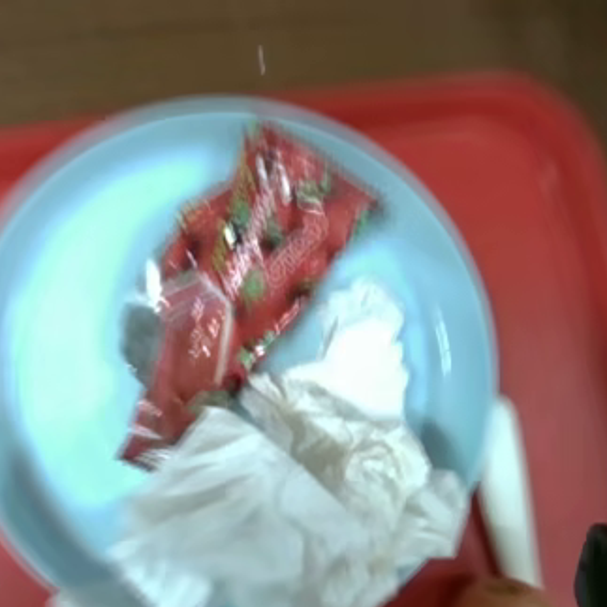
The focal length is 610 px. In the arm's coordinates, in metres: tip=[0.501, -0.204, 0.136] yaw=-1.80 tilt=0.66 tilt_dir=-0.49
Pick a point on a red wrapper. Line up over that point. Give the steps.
Red wrapper: pixel (262, 235)
Where the gripper would land: (215, 495)
Offset right in the picture ≈ 0.014 m
Offset up in the picture ≈ 0.091 m
Picture right, in the arm's axes = (cos(yaw), sin(yaw)) = (cos(-1.80), sin(-1.80)) = (-0.227, -0.974)
Picture up, in the arm's axes = (-sin(yaw), cos(yaw)) = (0.974, -0.227)
Move = offset right × picture right + offset up × picture up = 0.014 × (-0.227, -0.974) + 0.091 × (0.974, -0.227) = (0.085, -0.034) m
New position = tip + move = (0.501, -0.204) + (0.085, -0.034) = (0.586, -0.238) m
Distance to move = √(0.085² + (-0.034)²) = 0.092 m
Lined up before the move (within 0.02 m)? 0.092 ≥ 0.02, so no
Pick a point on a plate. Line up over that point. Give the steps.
Plate: pixel (42, 382)
Where the gripper would land: (215, 495)
Offset right in the picture ≈ -0.060 m
Offset up in the picture ≈ 0.038 m
Picture right, in the arm's axes = (cos(yaw), sin(yaw)) = (cos(-1.80), sin(-1.80)) = (-0.227, -0.974)
Picture up, in the arm's axes = (-sin(yaw), cos(yaw)) = (0.974, -0.227)
Move = offset right × picture right + offset up × picture up = -0.060 × (-0.227, -0.974) + 0.038 × (0.974, -0.227) = (0.051, 0.050) m
New position = tip + move = (0.501, -0.204) + (0.051, 0.050) = (0.552, -0.154) m
Distance to move = √(0.051² + 0.050²) = 0.071 m
Lined up before the move (within 0.02 m)? 0.071 ≥ 0.02, so no
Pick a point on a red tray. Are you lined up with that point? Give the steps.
Red tray: pixel (493, 141)
Where the gripper would land: (215, 495)
Offset right in the picture ≈ 0.116 m
Offset up in the picture ≈ 0.147 m
Picture right, in the arm's axes = (cos(yaw), sin(yaw)) = (cos(-1.80), sin(-1.80)) = (-0.227, -0.974)
Picture up, in the arm's axes = (-sin(yaw), cos(yaw)) = (0.974, -0.227)
Move = offset right × picture right + offset up × picture up = 0.116 × (-0.227, -0.974) + 0.147 × (0.974, -0.227) = (0.117, -0.146) m
New position = tip + move = (0.501, -0.204) + (0.117, -0.146) = (0.618, -0.350) m
Distance to move = √(0.117² + (-0.146)²) = 0.187 m
Lined up (within 0.02 m)? 0.187 ≥ 0.02, so no
